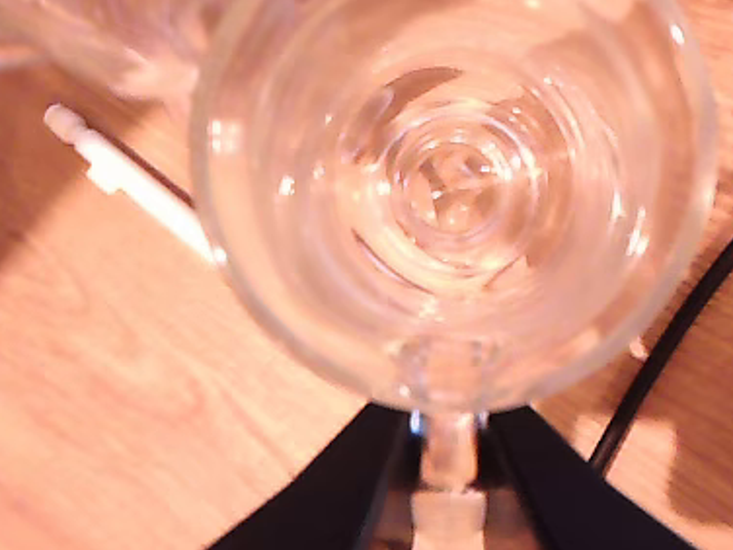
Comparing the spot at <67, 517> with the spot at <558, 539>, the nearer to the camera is the spot at <558, 539>.
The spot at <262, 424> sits 245 mm from the camera.
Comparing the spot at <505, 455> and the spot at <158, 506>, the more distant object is the spot at <158, 506>.
